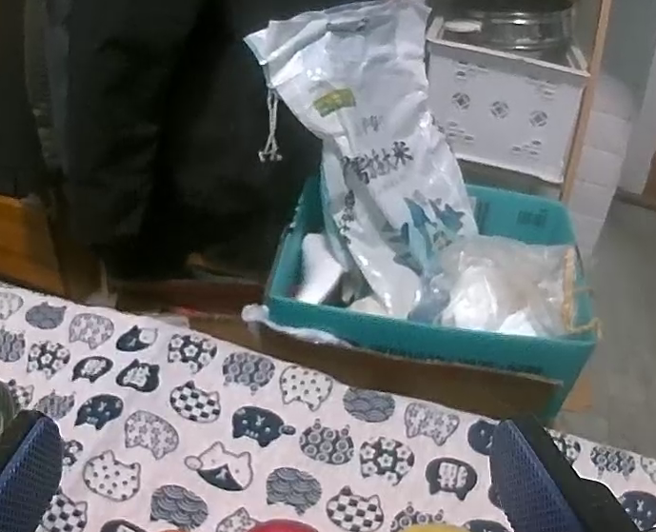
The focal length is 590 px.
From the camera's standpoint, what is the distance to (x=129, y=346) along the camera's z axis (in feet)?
1.561

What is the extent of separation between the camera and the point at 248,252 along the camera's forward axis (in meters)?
1.000

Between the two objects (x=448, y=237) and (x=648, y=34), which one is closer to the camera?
(x=448, y=237)

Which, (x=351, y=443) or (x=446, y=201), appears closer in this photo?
(x=351, y=443)

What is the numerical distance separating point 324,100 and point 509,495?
52.7 centimetres

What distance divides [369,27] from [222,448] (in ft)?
1.536

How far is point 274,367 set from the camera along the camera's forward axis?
47.0 cm

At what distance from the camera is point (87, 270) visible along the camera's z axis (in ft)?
3.413

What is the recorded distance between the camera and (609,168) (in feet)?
3.547

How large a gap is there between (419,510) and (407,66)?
48.9 centimetres

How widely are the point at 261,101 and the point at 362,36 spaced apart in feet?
0.451

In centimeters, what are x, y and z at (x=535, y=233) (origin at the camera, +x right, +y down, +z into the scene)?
(28.5, -4.4, 77.0)

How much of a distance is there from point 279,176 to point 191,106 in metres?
0.141

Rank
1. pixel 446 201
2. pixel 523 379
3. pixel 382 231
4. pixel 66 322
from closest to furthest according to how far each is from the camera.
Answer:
pixel 66 322 → pixel 523 379 → pixel 382 231 → pixel 446 201

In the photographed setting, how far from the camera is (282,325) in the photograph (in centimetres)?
60.7

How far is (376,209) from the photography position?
2.094ft

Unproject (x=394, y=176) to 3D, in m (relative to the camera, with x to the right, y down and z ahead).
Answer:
(0.076, -0.101, 0.660)

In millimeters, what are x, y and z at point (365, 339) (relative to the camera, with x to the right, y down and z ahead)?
(38, 74, 593)

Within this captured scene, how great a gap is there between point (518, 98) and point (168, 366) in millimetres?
556

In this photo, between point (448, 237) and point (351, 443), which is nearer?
point (351, 443)

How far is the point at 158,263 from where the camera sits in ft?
3.198

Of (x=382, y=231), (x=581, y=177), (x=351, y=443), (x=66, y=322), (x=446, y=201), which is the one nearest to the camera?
(x=351, y=443)

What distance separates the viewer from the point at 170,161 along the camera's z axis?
74.4 cm
